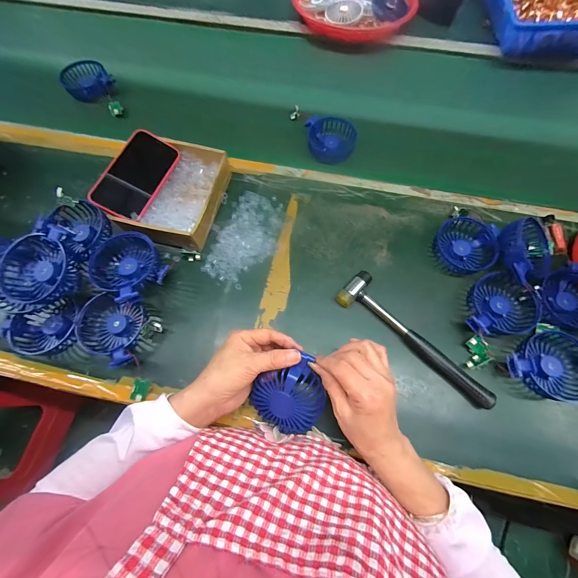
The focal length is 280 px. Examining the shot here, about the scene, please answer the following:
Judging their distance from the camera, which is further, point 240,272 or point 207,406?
point 240,272

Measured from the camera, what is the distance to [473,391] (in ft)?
1.204

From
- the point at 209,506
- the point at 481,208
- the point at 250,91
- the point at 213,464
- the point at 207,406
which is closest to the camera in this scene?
the point at 209,506

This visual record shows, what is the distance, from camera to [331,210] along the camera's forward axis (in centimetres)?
49.1

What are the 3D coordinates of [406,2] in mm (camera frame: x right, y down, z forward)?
(269, -654, 649)

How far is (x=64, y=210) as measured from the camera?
411mm

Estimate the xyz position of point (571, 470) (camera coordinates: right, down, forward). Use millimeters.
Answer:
(361, 232, 363)

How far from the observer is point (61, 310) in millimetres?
432

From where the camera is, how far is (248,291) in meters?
0.440

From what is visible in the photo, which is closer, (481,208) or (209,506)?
(209,506)

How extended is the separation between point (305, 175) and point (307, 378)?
360 mm

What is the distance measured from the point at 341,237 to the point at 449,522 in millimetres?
374

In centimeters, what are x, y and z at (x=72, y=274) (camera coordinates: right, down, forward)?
(-29.8, -2.0, 39.1)

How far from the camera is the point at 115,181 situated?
17.10 inches

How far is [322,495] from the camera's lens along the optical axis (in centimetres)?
25.2

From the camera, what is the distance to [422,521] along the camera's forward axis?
279mm

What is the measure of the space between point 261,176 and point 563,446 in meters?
0.599

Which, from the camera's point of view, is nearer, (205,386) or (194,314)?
(205,386)

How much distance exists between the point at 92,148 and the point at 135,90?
16.7 centimetres

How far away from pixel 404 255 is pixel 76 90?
733 mm

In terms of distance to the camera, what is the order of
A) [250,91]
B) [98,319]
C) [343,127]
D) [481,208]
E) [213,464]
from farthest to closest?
[250,91] > [343,127] > [481,208] > [98,319] > [213,464]

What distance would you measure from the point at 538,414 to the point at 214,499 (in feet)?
1.406

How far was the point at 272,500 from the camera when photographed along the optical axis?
0.234 metres
